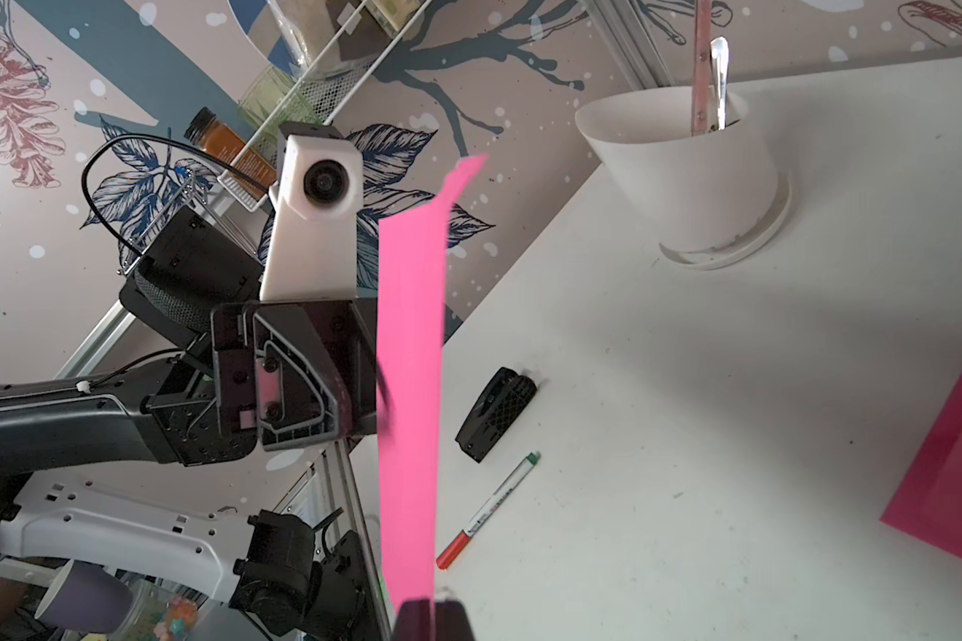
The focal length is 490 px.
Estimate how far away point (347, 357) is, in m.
0.260
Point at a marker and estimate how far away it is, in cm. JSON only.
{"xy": [525, 466], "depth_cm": 49.0}
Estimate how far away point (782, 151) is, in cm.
49.6
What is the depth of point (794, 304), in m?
0.394
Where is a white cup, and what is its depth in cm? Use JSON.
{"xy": [705, 183], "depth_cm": 40.5}
